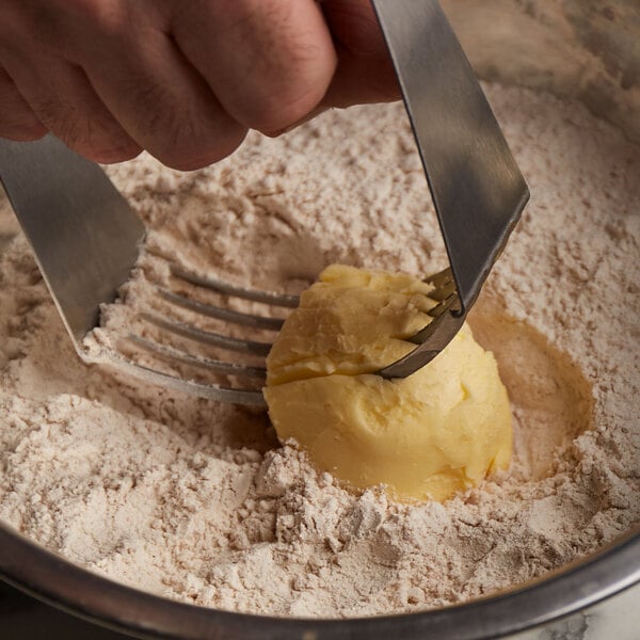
Who's farther from the camera here, point (x=129, y=21) or point (x=479, y=520)? Return JSON.
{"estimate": "point (x=479, y=520)"}
Which is closer to the camera if you compare point (x=68, y=4) and the butter ball? Return JSON.
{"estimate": "point (x=68, y=4)"}
Taking depth into account, what's the distance between point (x=68, y=4) and the butter ball at pixel (x=378, y=410)? In centimeters, please. Return JSON.
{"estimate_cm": 11.2}
Tell me how far into the scene point (x=415, y=542) sits, measured from the camera. In centimeters, please. Return JSON.
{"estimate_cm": 30.2}
Measure point (x=129, y=21) to point (x=479, y=520), straight line. In centimeters, please. Return JSON.
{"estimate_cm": 13.0}
